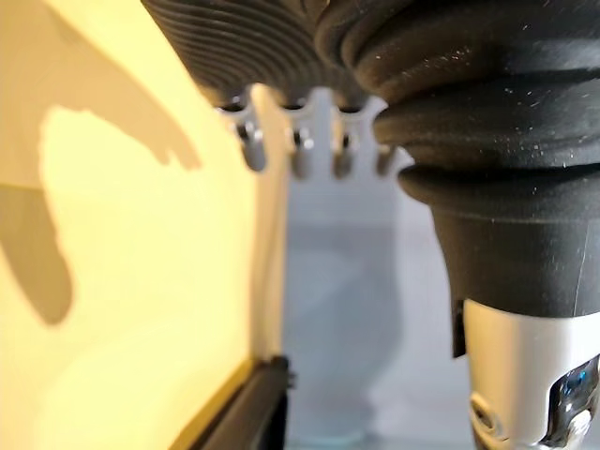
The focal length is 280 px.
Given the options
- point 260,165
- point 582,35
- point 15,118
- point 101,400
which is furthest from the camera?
point 260,165

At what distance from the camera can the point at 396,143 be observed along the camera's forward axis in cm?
6.6

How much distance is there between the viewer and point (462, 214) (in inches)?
2.02

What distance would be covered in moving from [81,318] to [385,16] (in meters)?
0.107

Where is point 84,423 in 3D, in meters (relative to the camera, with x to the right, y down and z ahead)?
(-0.068, 0.057, 0.084)

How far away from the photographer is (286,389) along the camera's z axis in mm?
258

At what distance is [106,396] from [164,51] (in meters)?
0.131

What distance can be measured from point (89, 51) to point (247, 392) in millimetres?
235

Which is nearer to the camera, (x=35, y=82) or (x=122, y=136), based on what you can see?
(x=35, y=82)

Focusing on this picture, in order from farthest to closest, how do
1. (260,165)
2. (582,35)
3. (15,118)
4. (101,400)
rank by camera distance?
(260,165), (101,400), (15,118), (582,35)

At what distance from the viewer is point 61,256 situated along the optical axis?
75mm

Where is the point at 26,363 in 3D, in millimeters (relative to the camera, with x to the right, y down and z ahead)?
(-68, 31, 67)

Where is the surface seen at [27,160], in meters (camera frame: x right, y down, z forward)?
(-0.066, -0.017, 0.065)

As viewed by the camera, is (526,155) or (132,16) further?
(132,16)

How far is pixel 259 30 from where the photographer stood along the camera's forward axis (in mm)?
73

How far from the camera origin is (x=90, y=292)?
85 mm

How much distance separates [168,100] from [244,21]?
68 mm

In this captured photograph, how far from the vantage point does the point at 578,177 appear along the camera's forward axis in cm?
4.2

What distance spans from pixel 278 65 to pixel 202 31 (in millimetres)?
23

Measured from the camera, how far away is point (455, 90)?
0.047m

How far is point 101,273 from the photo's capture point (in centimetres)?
8.9

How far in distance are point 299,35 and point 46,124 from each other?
6.7cm

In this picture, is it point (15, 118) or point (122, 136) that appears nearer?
point (15, 118)
